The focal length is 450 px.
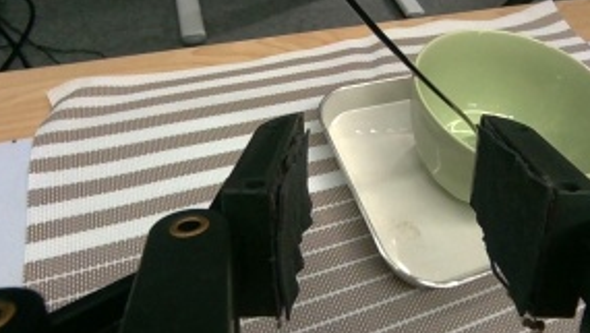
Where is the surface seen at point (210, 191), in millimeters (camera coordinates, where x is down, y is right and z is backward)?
(14, -47, -265)

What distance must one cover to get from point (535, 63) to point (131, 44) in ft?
4.229

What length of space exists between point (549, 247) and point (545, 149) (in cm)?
2.1

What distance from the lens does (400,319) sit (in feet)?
0.720

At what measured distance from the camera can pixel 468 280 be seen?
214 millimetres

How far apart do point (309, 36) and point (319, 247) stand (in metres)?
0.230

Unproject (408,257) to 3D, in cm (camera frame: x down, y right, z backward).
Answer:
(4.9, 6.1, -23.8)

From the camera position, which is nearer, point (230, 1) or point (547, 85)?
point (547, 85)

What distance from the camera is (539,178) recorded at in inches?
2.84

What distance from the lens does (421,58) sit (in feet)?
0.806

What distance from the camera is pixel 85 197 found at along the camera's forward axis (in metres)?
0.259

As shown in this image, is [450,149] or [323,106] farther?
[323,106]

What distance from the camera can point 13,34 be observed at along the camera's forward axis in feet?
4.471

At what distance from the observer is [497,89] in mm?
281

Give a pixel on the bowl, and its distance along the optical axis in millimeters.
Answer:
(520, 106), 280 millimeters

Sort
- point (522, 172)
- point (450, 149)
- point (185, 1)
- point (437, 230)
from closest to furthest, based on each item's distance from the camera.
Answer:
point (522, 172), point (450, 149), point (437, 230), point (185, 1)

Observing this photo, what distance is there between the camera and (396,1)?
58.99 inches
